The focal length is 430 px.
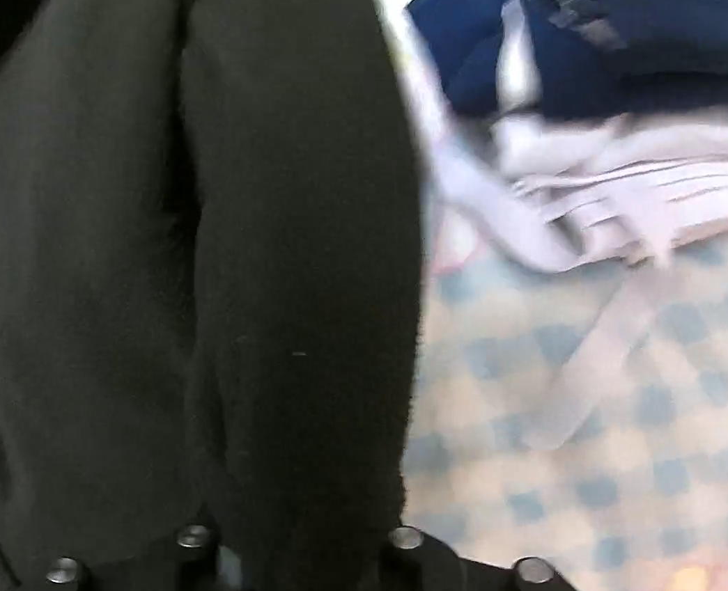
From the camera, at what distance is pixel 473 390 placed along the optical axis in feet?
0.517

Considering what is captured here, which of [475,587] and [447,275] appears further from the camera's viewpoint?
[447,275]

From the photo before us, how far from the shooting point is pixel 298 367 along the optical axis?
0.286 feet

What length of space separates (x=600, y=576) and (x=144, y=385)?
22.1 cm

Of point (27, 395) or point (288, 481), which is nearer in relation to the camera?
point (288, 481)

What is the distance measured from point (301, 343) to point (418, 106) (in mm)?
137

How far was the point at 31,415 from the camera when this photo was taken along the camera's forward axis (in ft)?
0.458

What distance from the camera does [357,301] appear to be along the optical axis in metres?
0.091

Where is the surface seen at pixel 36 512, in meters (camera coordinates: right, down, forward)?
(-0.151, 0.099, 0.137)

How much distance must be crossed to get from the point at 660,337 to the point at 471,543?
133 mm

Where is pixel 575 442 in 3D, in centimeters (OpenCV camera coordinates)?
(9.2, 5.8, 15.9)

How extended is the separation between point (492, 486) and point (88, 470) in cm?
16.4

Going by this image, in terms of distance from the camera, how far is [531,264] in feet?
0.557

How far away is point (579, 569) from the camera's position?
149 mm

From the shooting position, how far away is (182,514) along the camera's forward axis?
13.4 centimetres

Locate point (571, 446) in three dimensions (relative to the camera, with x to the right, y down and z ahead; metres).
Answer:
(0.090, 0.060, 0.159)

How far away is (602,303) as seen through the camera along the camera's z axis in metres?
0.172

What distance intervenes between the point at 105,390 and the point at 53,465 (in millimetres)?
51

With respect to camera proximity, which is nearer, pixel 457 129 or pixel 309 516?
pixel 309 516

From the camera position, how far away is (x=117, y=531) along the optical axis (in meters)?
0.134

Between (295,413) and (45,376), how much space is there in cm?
12.9
